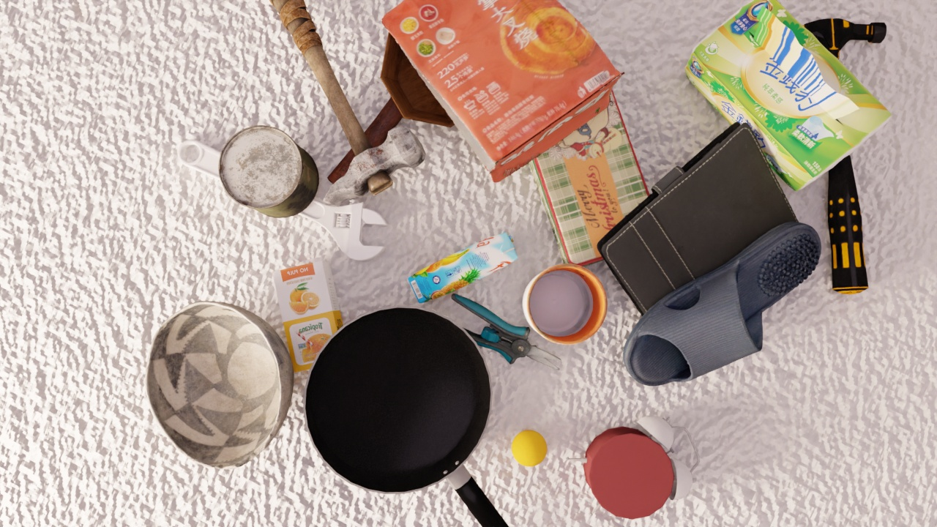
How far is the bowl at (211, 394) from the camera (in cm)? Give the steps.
Edge pixels: (221, 303), (221, 467)
Actual size ~ 18.3 cm
Size in pixels = 467 - 303 = 164 px
Focal length ~ 670 px
Distance = focal length * actual size / size in pixels = 670 * 18.3 / 164 = 74.8 cm
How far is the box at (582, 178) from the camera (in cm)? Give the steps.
Edge pixels: (612, 92), (565, 262)
Actual size ~ 20.1 cm
Size in pixels = sqrt((612 - 565)**2 + (262 - 92)**2) = 176 px
Distance = focal length * actual size / size in pixels = 670 * 20.1 / 176 = 76.5 cm
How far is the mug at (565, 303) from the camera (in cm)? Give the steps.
Edge pixels: (522, 303), (607, 303)
Actual size ~ 9.2 cm
Size in pixels = 607 - 522 = 85 px
Distance = focal length * actual size / size in pixels = 670 * 9.2 / 85 = 72.5 cm
